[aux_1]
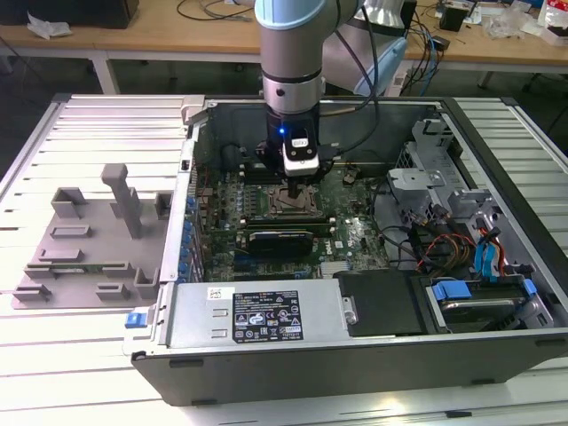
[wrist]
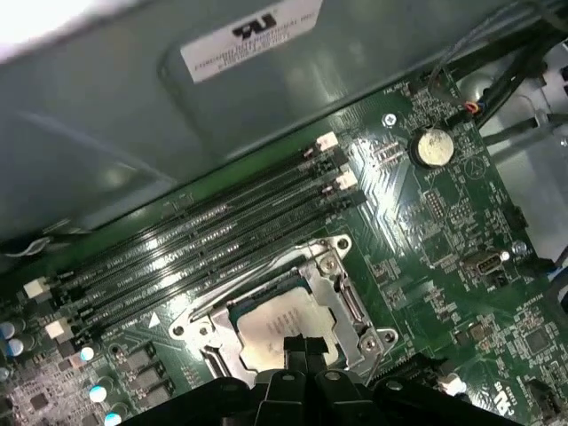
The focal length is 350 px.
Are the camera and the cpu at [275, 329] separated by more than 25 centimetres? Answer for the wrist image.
no
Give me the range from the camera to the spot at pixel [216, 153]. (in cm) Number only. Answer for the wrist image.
15
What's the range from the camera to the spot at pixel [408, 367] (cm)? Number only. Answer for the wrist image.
19
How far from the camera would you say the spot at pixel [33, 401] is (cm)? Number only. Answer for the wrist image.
17
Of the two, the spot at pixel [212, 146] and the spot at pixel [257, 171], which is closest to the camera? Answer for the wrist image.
spot at pixel [212, 146]
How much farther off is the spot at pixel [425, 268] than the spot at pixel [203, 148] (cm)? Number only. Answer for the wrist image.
5
